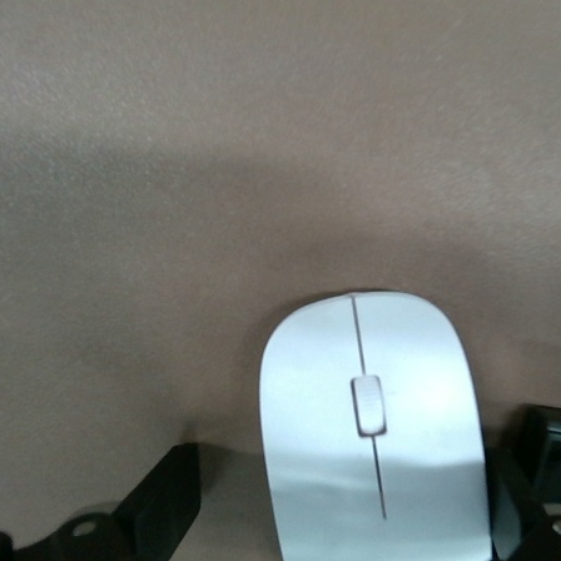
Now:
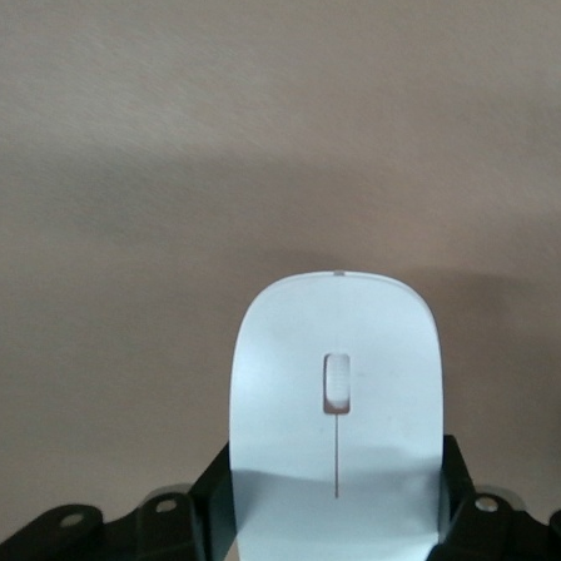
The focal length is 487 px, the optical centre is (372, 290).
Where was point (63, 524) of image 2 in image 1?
on the gripper
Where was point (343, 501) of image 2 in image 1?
moved
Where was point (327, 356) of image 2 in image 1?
moved
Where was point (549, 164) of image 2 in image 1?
[396, 166]
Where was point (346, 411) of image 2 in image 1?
moved
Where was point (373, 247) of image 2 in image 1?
[154, 274]
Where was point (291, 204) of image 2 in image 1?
[23, 208]
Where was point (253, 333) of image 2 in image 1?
moved
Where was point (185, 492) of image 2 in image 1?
on the gripper
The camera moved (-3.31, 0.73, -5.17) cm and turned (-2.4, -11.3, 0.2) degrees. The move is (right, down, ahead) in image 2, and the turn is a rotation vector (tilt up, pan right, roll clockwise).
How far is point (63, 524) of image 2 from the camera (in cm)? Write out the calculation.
Match in image 1: it moves with the camera, so can't triangulate
Estimated depth ~ 10.3 cm
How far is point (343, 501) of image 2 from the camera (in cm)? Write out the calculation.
Match in image 1: it moved, so can't triangulate
Estimated depth ~ 12.8 cm
